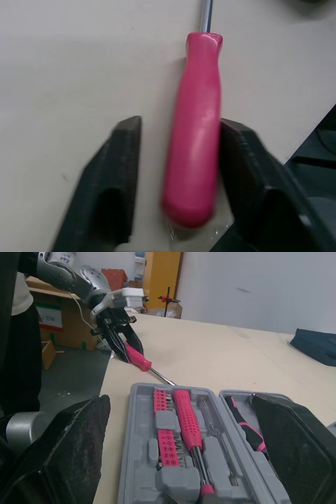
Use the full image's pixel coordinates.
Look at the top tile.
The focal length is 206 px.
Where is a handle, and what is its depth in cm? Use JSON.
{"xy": [194, 131], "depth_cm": 8.3}
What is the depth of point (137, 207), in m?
0.08
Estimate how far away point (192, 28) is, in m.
0.12
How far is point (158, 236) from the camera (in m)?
0.08
